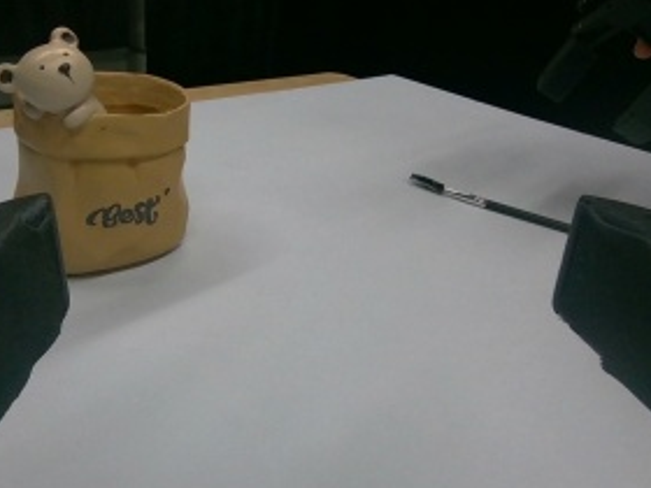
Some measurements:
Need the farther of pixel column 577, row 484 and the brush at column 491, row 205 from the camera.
The brush at column 491, row 205 is more distant.
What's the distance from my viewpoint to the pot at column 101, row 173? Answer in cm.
I'd say 20.1 cm.
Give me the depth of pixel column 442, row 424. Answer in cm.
19.2 cm or so.
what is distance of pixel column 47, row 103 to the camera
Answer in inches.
Maybe 6.9 in.
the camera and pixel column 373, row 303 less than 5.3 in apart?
no
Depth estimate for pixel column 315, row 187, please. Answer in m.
Maybe 0.353 m.
